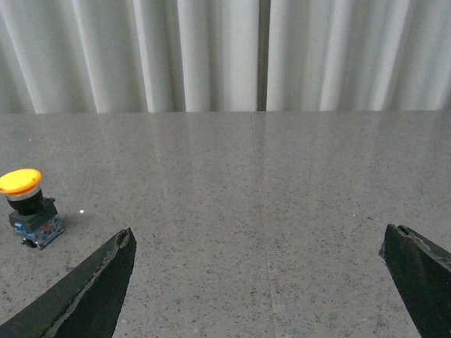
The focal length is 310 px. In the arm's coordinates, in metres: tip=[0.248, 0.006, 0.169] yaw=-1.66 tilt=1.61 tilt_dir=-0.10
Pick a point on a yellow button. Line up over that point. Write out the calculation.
Yellow button: pixel (19, 182)
Going straight down, the gripper lands: below the picture
Error right in the picture ~ -0.202 m
Error up in the picture ~ 0.167 m
Picture right, in the arm's axes = (cos(yaw), sin(yaw)) = (cos(-1.66), sin(-1.66)) = (-0.089, -0.996)
Picture up, in the arm's axes = (-sin(yaw), cos(yaw)) = (0.996, -0.089)
Move = error right * picture right + error up * picture up = -0.202 * (-0.089, -0.996) + 0.167 * (0.996, -0.089) = (0.184, 0.186) m
New position = tip + move = (0.248, 0.006) + (0.184, 0.186) = (0.432, 0.192) m
Length of the move = sqrt(0.184**2 + 0.186**2) = 0.262 m
Lined up before the move (within 0.02 m)? 0.262 >= 0.02, so no
